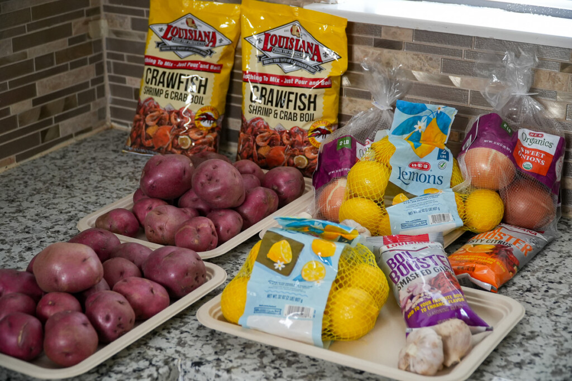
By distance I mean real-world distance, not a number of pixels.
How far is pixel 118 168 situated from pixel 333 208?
65 centimetres

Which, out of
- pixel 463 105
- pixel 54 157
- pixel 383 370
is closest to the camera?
pixel 383 370

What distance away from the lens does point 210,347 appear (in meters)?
0.90

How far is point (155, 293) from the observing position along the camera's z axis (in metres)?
0.93

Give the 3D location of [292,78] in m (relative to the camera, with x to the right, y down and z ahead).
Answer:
(0.02, -0.26, 1.46)

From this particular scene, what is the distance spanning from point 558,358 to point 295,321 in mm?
373

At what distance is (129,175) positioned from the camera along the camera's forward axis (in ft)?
5.08

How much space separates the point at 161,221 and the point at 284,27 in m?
0.58

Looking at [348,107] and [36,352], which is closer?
[36,352]

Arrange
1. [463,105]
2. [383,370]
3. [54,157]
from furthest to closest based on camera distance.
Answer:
[54,157]
[463,105]
[383,370]

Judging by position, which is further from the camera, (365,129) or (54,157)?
(54,157)

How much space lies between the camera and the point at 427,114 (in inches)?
48.4

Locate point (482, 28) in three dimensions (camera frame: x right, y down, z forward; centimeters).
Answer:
(40, -33, 128)

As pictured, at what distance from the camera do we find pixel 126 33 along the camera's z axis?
5.71 ft

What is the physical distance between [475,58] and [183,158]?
0.65 meters

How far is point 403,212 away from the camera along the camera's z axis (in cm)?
113

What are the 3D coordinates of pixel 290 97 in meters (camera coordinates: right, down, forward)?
(0.01, -0.22, 1.47)

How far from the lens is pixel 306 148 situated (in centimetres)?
148

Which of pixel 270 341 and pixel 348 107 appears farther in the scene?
pixel 348 107

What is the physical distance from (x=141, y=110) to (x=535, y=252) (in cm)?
102

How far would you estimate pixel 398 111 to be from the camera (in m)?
1.25

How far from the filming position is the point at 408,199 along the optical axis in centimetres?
115

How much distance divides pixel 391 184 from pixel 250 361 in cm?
49
